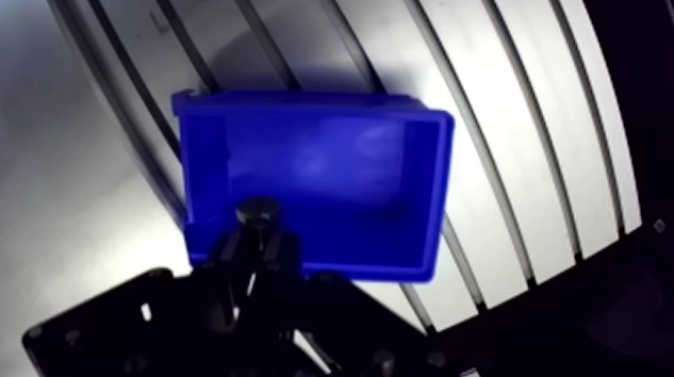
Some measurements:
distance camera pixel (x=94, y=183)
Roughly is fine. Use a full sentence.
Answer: In this image, the depth of pixel (x=94, y=183) is roughly 292 mm.
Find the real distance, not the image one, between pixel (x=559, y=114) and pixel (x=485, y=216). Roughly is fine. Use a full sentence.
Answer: The real-world distance between pixel (x=559, y=114) and pixel (x=485, y=216) is approximately 99 mm.
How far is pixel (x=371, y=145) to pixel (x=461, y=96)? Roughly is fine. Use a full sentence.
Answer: Measured point to point, pixel (x=371, y=145) and pixel (x=461, y=96) are 75 mm apart.
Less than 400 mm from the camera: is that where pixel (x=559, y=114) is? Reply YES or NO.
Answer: YES
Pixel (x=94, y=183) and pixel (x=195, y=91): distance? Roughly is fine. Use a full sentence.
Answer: The distance separating pixel (x=94, y=183) and pixel (x=195, y=91) is roughly 124 mm.
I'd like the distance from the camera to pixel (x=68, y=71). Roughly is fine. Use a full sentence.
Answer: The estimated depth of pixel (x=68, y=71) from the camera is 260 mm.
